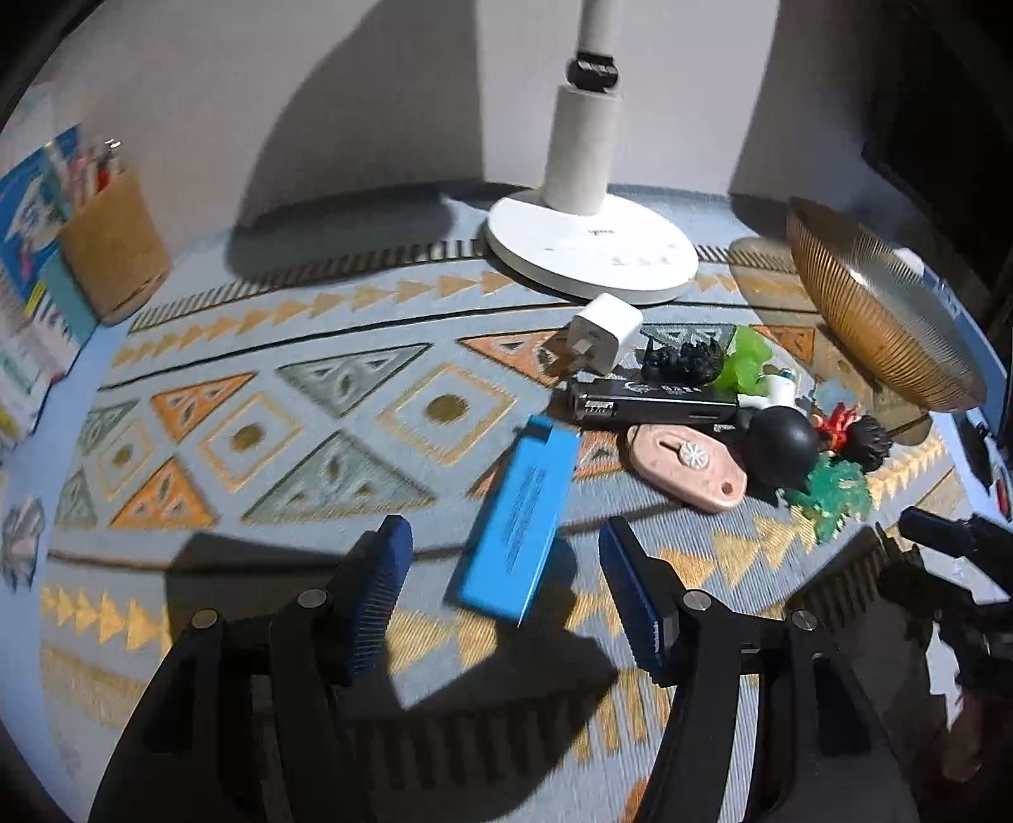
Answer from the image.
Poking the black round toy so it moves away from the image's vertical centre line: left or right side?
A: right
B: left
B
If one sentence says the black round toy is not left of centre and another says the black round toy is not right of centre, which sentence is wrong, the first or the second?
A: the first
B: the second
B
